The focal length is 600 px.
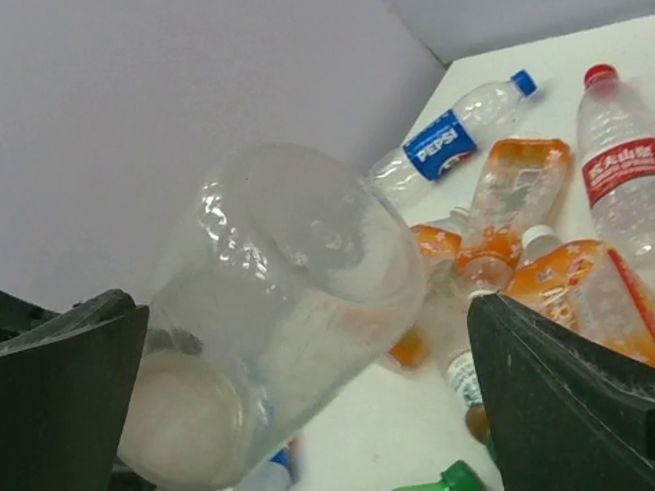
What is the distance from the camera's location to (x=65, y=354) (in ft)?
0.337

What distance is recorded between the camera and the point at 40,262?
0.700 meters

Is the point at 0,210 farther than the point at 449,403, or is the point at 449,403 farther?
the point at 0,210

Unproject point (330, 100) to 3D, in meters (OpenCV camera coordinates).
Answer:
(0.004, -0.214, 0.877)

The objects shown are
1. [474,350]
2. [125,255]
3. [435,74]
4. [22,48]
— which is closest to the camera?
[474,350]

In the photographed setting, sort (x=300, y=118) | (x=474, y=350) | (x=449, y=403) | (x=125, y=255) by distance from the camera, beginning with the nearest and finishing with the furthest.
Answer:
(x=474, y=350)
(x=449, y=403)
(x=125, y=255)
(x=300, y=118)

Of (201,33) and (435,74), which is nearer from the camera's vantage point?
(201,33)

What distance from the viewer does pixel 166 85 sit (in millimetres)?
754

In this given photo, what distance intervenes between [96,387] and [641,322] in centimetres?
35.6

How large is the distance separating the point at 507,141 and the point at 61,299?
0.549 m

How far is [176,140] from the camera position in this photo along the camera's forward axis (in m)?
0.767

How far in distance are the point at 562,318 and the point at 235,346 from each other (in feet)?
1.039

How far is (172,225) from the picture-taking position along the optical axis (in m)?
0.777

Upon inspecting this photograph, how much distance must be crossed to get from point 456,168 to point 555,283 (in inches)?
12.78

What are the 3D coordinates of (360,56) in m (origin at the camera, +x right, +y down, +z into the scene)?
(0.050, -0.285, 0.895)

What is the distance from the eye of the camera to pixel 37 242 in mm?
696

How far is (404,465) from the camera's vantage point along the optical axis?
20.99 inches

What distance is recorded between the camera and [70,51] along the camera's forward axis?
692 millimetres

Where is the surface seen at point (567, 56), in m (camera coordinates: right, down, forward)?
(0.292, -0.230, 0.721)

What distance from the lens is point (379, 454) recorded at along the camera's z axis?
0.562m

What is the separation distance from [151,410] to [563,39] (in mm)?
737

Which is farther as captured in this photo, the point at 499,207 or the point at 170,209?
the point at 170,209
